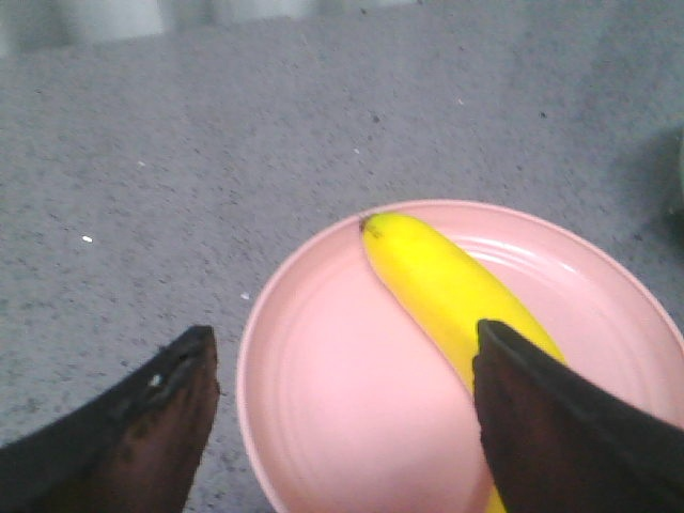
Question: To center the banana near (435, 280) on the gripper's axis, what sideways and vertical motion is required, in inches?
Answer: 1.8 right / 1.4 down

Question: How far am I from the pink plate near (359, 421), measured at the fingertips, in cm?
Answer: 13.5

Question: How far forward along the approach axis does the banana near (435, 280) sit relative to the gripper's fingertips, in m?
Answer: 0.126

